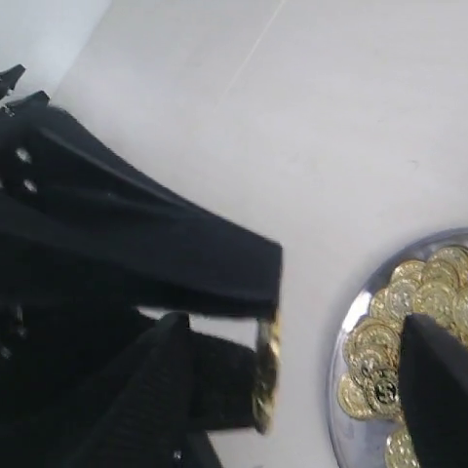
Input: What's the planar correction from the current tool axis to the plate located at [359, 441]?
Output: You'd move 4.8 cm to the right and 19.2 cm down.
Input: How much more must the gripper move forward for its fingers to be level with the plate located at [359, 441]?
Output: The plate located at [359, 441]: 15.8 cm.
